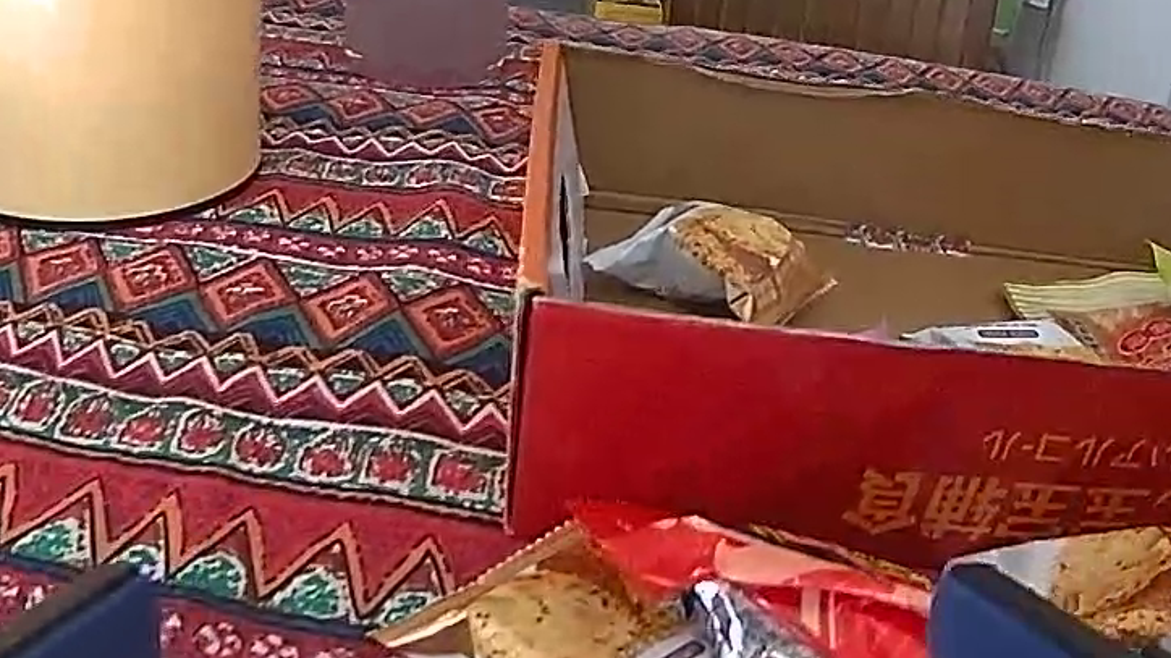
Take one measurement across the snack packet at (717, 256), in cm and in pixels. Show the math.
True span ≈ 7.2 cm
Endpoints: (634, 231), (824, 290)
Apparent span = sqrt((824 - 634)^2 + (290 - 231)^2) = 199 px
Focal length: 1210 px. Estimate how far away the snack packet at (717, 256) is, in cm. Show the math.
Depth = focal length * true span / apparent span = 1210 * 7.2 / 199 = 43.8 cm
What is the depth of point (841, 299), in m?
0.450
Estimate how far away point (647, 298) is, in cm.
43.4
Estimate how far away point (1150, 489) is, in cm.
29.1
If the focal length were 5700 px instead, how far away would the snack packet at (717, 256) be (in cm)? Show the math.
Depth = focal length * true span / apparent span = 5700 * 7.2 / 199 = 206.2 cm
